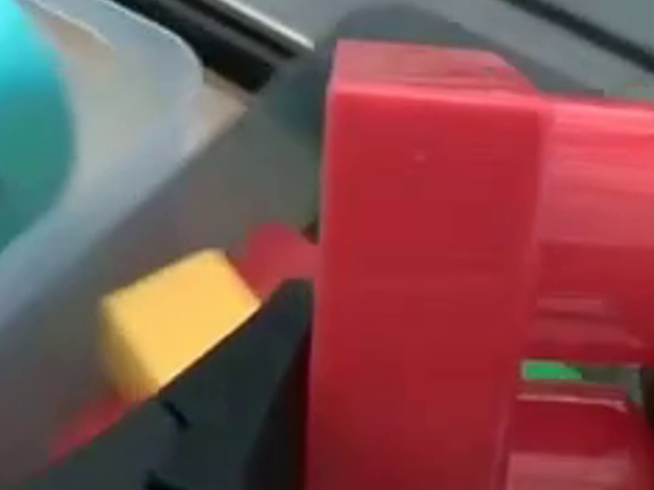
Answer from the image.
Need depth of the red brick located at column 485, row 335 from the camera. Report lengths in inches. Close to 3.1in.
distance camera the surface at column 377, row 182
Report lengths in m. The camera is 0.074m from the surface at column 377, row 182.
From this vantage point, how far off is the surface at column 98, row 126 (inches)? About 13.1in from the camera.
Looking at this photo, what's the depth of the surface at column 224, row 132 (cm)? The depth is 24.2cm.
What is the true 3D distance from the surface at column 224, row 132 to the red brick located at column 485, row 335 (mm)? Roughly 174mm.
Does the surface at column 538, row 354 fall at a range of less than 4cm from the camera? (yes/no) No.
